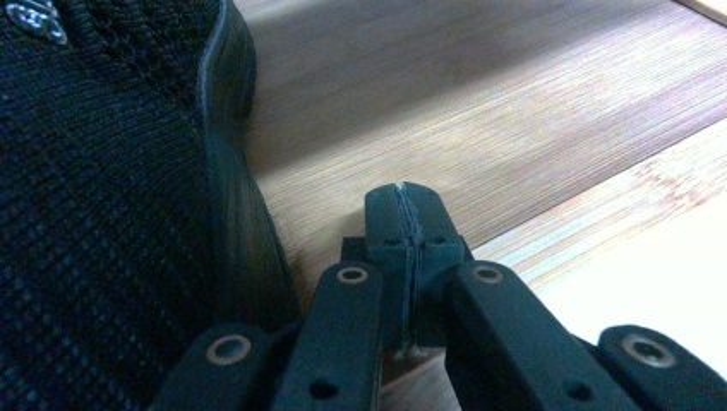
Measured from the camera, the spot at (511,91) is 14.6cm away.
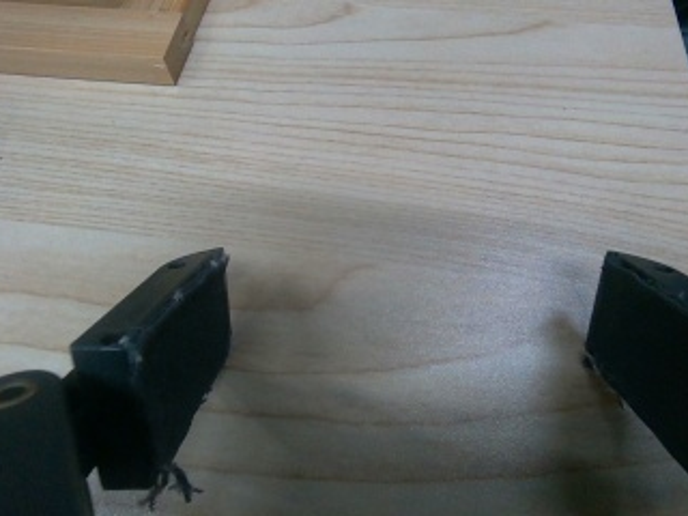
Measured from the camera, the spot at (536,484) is 8.9cm away.
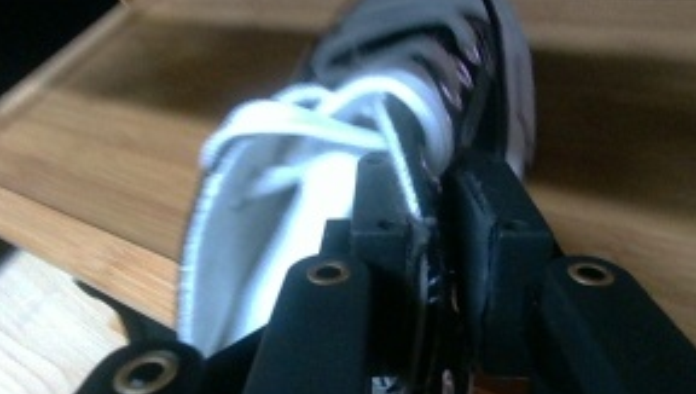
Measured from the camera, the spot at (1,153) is 29.7cm away.
